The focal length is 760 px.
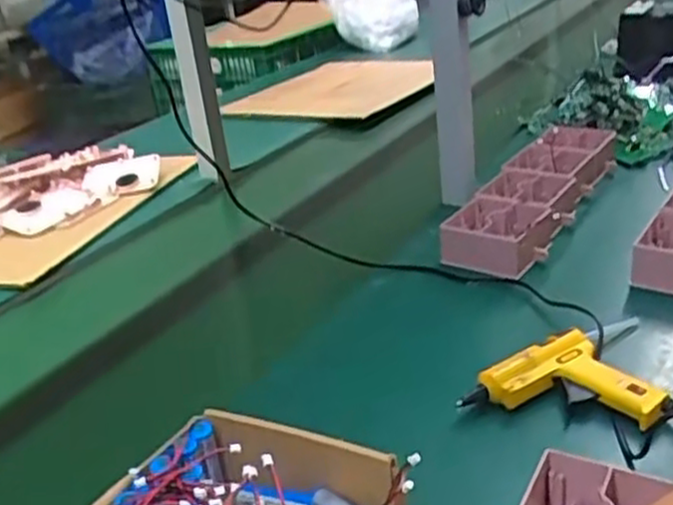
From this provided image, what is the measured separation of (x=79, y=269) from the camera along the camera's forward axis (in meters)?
1.018

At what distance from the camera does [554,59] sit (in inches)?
79.50

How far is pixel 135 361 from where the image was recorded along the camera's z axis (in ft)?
2.759

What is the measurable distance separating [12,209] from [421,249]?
63.7cm

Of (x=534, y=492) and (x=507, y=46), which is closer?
(x=534, y=492)

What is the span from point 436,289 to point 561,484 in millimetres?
362

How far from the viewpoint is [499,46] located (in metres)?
2.076

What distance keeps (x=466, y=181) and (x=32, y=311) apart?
62.0 centimetres

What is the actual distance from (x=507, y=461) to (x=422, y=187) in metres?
0.819

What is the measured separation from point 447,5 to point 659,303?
44.4cm

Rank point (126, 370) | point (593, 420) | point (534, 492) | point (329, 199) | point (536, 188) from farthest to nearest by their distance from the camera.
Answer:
point (329, 199), point (536, 188), point (126, 370), point (593, 420), point (534, 492)

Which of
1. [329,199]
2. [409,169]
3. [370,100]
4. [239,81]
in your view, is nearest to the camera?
[329,199]

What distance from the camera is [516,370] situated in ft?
2.165

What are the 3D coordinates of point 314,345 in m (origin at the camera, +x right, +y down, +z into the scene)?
(-0.025, 0.105, 0.861)

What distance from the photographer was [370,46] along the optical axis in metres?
2.045

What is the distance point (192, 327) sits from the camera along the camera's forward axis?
87.6 cm

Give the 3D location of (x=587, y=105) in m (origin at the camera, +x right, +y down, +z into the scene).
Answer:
(0.402, -0.235, 1.206)

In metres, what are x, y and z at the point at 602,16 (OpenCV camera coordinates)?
(0.774, -0.686, 2.191)

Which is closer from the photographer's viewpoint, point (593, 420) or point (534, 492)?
point (534, 492)

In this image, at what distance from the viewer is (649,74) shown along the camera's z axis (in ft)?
4.568

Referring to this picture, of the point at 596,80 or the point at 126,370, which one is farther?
the point at 596,80

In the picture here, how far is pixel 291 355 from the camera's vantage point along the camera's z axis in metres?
0.851

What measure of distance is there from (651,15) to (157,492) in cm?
129.7
